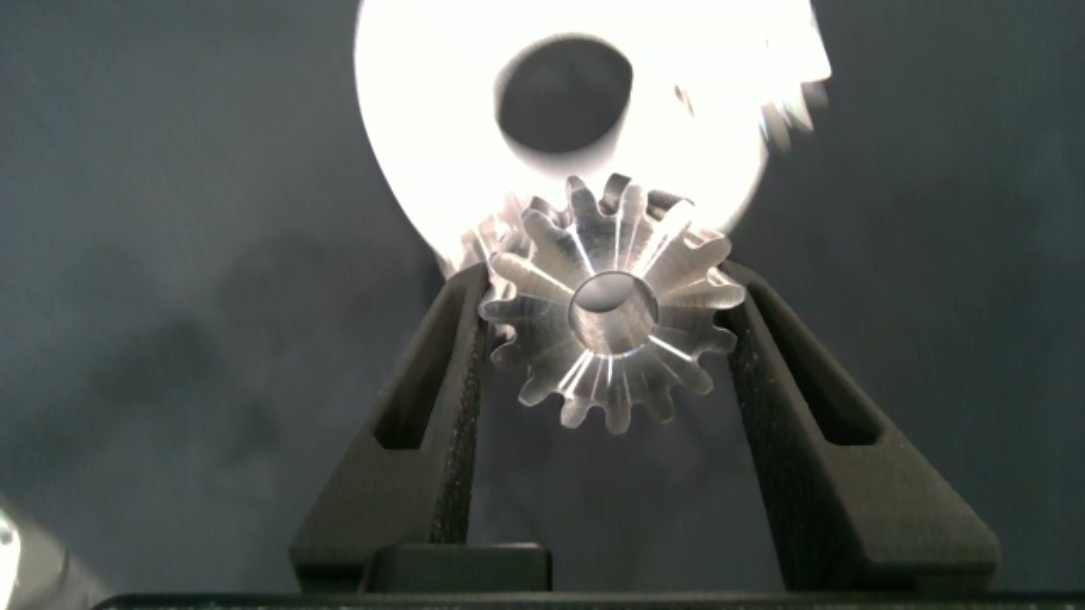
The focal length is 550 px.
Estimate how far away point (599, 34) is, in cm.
18.2
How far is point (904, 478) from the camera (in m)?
0.070
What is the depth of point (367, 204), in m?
0.206
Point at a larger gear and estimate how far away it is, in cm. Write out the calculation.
Pixel: (612, 305)
Endpoints: (490, 264), (727, 350)
Span in pixels = √((727 - 490)² + (350 - 264)²) = 252 px
Actual span ≈ 4.8 cm
Depth = focal length × actual span / span in pixels = 550 × 4.8 / 252 = 10.5 cm
